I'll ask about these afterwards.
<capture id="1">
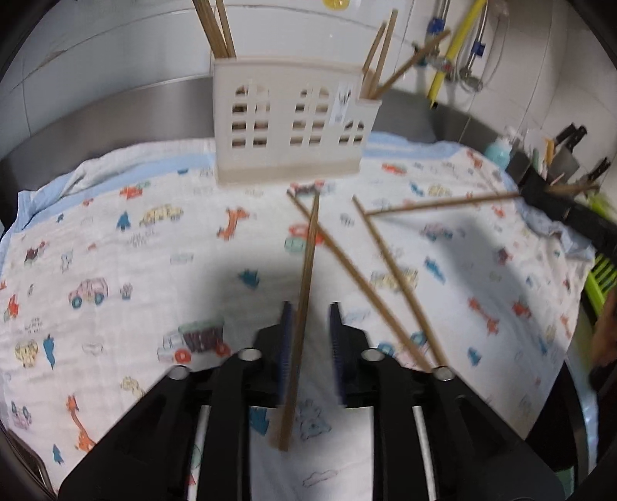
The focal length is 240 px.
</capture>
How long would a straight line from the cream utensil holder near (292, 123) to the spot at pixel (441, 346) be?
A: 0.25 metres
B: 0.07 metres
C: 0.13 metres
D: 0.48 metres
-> A
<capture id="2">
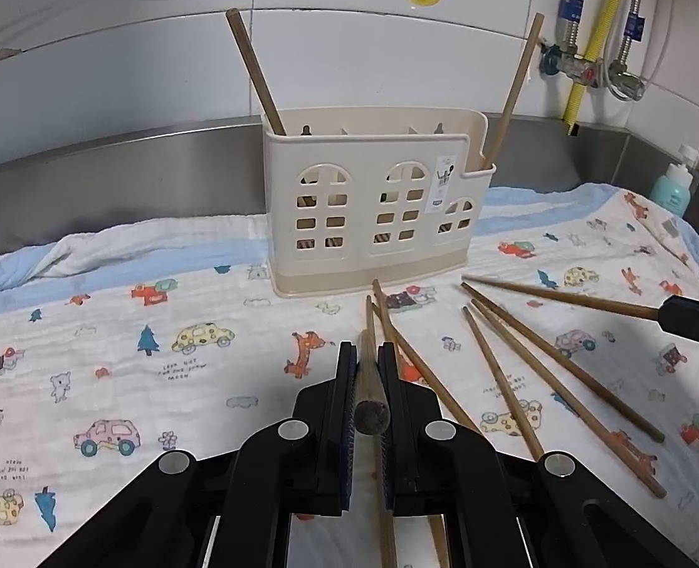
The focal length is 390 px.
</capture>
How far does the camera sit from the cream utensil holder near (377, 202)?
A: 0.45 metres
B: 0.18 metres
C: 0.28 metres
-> C
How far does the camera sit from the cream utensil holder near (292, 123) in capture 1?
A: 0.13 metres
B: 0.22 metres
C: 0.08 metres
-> B
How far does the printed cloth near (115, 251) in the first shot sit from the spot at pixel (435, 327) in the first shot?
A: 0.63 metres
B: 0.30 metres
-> B
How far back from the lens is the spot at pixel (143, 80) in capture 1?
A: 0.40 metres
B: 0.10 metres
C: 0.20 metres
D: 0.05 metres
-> C
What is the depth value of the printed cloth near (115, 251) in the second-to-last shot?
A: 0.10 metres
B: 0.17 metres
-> B
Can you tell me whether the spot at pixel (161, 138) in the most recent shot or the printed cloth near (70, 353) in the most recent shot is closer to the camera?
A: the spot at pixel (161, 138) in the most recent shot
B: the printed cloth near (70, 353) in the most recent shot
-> B
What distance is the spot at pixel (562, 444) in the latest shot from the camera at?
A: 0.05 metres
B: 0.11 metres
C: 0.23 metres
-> C
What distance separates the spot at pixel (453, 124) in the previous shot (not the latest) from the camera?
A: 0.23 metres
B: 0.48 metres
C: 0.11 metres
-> B
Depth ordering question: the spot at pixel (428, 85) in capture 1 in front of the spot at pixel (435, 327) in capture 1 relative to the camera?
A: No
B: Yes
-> A
